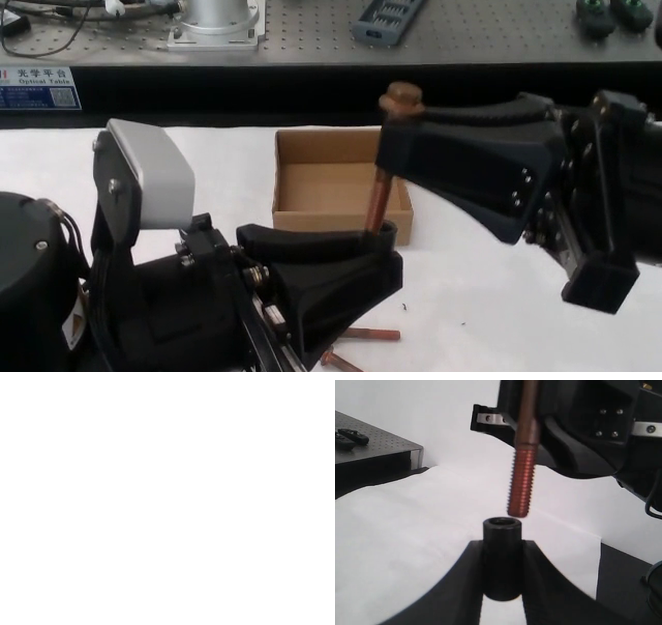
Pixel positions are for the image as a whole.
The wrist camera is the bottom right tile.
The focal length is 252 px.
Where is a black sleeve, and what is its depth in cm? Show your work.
Position in the image: (503, 556)
Edges: (502, 517), (502, 600)
Span in pixels = 600 - 517 = 83 px
Real span ≈ 3.5 cm
Depth = focal length * real span / span in pixels = 252 * 3.5 / 83 = 10.6 cm
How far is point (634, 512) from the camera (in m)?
0.66
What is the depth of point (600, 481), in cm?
66.9
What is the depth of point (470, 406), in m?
0.75
